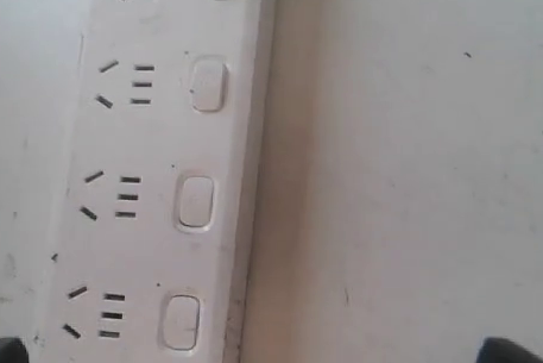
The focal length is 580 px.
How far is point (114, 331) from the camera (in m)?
0.20
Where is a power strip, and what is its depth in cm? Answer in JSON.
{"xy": [136, 360], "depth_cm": 19.6}
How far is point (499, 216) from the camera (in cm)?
20.5
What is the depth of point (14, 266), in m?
0.26
